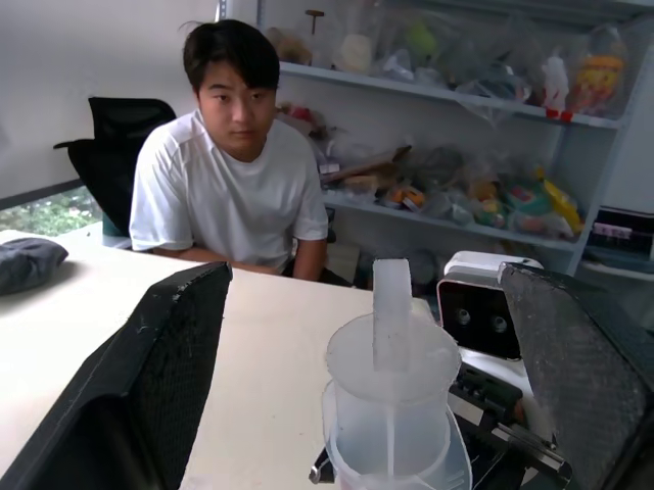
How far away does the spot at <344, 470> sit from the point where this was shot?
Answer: 11.2 cm
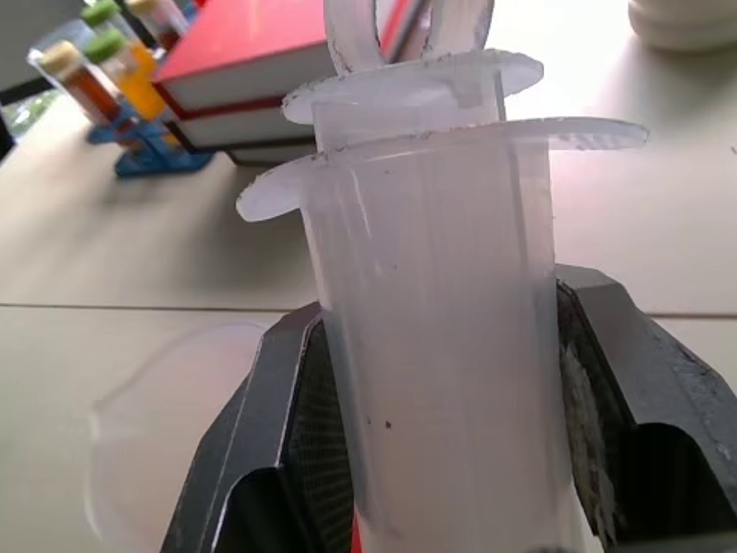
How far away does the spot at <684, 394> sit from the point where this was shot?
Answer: 6.2 cm
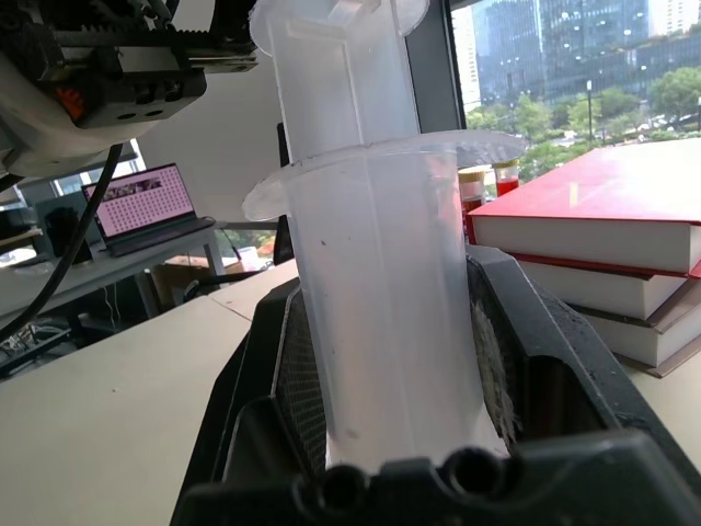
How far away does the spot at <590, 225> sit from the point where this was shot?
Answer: 28.7 cm
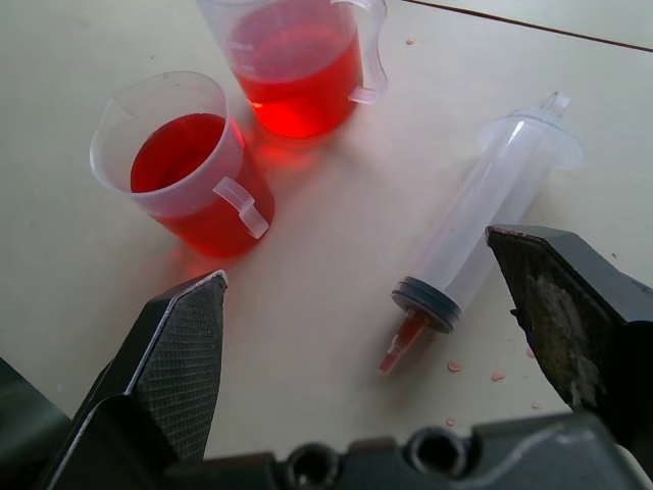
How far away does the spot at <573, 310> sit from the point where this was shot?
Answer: 6.8 cm
